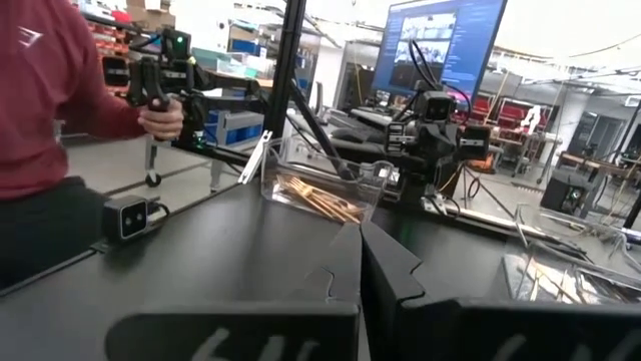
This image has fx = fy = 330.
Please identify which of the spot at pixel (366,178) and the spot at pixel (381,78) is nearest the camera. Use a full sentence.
Between the spot at pixel (381,78) and the spot at pixel (366,178), the nearer to the camera turns out to be the spot at pixel (366,178).

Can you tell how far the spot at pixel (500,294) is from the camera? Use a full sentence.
Relative to the camera, the spot at pixel (500,294) sits at a depth of 19.4 inches.

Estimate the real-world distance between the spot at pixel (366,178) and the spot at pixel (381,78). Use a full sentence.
Going straight from the spot at pixel (366,178) to the spot at pixel (381,78) covers 44.1 inches.

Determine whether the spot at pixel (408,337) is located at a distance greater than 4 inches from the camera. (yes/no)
No

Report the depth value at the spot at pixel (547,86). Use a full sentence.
The distance between the lens and the spot at pixel (547,86) is 165.9 inches.

